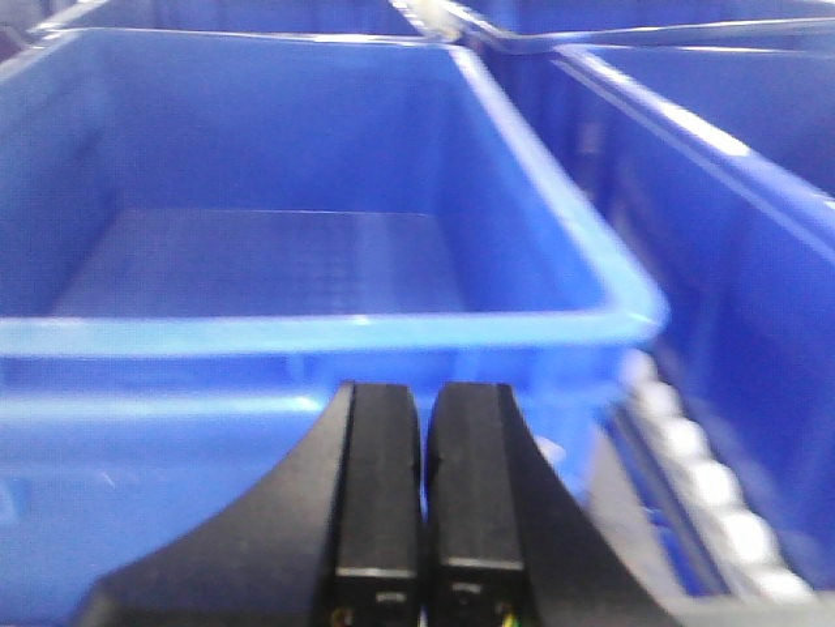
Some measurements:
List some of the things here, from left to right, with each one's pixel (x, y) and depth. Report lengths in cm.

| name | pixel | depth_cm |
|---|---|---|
| blue plastic bin | [202, 237] | 56.4 |
| blue plastic bin | [714, 167] | 36.8 |
| white roller track | [744, 546] | 34.2 |
| blue plastic bin | [805, 34] | 65.7 |

